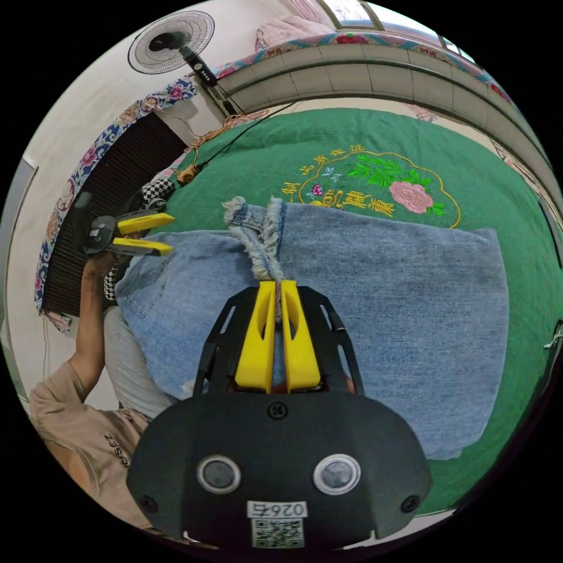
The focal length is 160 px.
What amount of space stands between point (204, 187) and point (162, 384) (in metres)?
0.627

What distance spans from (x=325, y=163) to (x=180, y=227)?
1.560 ft

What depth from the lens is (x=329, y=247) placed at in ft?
0.811

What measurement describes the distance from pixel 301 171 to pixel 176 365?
518 millimetres

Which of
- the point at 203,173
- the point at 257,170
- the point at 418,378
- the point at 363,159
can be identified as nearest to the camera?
the point at 418,378

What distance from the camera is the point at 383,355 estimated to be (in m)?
0.179

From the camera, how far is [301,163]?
36.3 cm

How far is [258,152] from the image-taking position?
18.58 inches

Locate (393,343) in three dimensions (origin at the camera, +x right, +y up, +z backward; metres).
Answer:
(0.143, -0.075, -0.180)

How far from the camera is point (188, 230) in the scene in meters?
0.437

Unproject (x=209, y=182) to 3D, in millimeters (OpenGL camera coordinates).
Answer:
(-275, 387, -509)

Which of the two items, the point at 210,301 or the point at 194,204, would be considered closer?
the point at 210,301

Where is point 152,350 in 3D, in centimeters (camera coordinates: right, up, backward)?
(-30.6, -15.0, -29.4)

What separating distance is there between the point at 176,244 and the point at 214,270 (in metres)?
0.195

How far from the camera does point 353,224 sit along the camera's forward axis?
0.242m

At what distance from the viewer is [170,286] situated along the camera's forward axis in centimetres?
35.5

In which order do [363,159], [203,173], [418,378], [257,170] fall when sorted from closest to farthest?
[418,378], [363,159], [257,170], [203,173]

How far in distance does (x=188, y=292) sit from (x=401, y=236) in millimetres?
420

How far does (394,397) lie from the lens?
0.494 feet

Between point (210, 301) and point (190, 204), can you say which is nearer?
point (210, 301)

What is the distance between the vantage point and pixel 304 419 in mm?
42

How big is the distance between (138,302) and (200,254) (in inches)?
10.86
